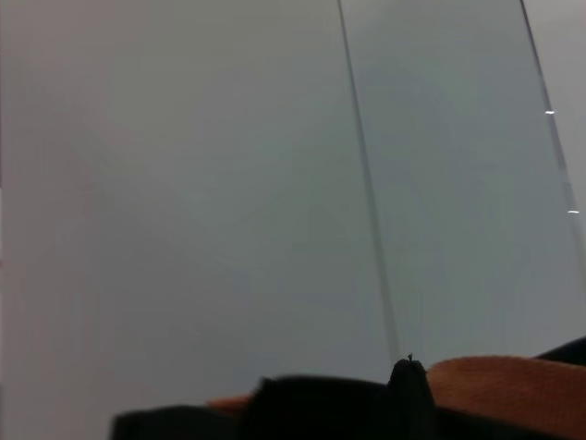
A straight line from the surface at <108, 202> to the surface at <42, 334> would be 129 millimetres long.
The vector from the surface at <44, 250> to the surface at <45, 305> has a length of 48 millimetres.
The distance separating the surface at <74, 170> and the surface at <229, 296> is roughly 190 millimetres.
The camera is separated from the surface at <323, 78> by 670 millimetres.
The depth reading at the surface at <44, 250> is 495 millimetres.
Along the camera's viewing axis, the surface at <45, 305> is 488 millimetres out.
